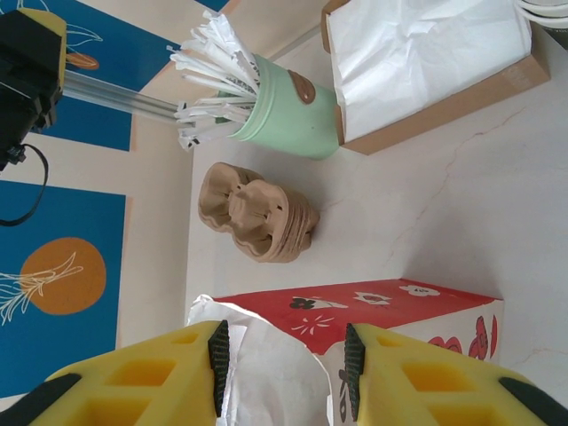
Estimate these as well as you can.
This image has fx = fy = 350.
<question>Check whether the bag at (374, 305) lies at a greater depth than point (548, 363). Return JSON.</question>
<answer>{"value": false}</answer>
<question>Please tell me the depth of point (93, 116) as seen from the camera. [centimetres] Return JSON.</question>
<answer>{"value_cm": 80.3}</answer>
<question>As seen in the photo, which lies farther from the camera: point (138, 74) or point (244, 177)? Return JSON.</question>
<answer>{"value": "point (138, 74)"}</answer>
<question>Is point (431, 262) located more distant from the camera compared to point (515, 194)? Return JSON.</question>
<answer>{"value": true}</answer>
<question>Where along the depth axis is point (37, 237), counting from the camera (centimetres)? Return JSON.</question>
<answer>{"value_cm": 70.9}</answer>
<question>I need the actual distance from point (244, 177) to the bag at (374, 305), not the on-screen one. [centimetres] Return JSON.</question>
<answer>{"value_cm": 33.5}</answer>
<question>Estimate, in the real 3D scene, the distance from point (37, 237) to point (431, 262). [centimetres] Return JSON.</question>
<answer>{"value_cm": 74.2}</answer>
